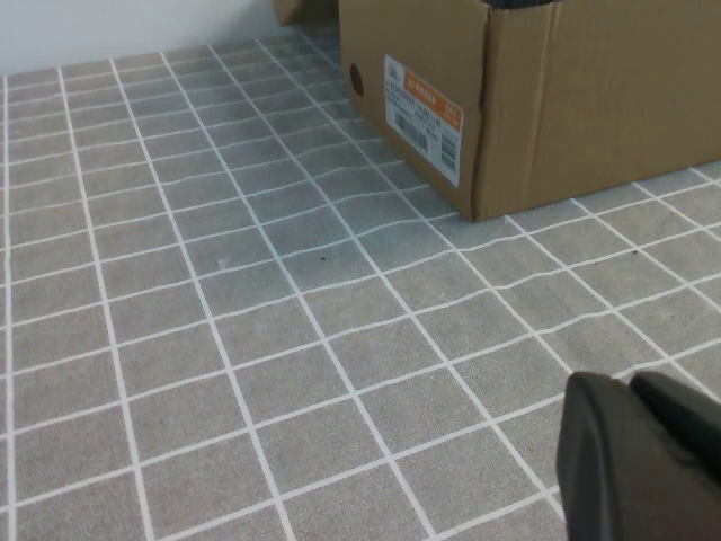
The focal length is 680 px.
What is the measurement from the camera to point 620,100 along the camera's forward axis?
40.1 centimetres

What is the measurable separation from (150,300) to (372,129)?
0.774 feet

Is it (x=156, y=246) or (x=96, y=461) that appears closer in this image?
(x=96, y=461)

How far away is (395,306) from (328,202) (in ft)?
0.373

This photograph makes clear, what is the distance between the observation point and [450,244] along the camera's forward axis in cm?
40.2

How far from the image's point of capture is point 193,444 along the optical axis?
0.958ft

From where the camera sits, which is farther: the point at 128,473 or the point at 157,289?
the point at 157,289

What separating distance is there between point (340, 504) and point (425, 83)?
263 millimetres

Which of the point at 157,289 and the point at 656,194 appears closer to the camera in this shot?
the point at 157,289

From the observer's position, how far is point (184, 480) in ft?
0.911

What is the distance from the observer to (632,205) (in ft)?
1.405

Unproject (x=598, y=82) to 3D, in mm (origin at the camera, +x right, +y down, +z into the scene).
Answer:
(136, -114, 387)

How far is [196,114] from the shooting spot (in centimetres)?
55.8

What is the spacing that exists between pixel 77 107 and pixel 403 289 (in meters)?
0.364

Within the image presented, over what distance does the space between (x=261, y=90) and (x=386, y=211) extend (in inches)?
8.92

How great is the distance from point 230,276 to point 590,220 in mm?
218

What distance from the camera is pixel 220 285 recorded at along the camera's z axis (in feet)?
1.241

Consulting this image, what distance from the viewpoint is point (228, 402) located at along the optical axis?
1.017 ft

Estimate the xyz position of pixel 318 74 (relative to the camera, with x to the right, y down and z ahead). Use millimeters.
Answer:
(-35, -191, 619)

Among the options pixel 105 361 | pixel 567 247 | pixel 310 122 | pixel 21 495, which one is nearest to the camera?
pixel 21 495

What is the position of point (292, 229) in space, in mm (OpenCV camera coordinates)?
(-40, -35, 420)

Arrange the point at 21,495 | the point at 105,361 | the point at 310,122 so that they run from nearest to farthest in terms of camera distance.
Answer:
the point at 21,495 < the point at 105,361 < the point at 310,122

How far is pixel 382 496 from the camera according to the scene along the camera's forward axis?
26.8 centimetres
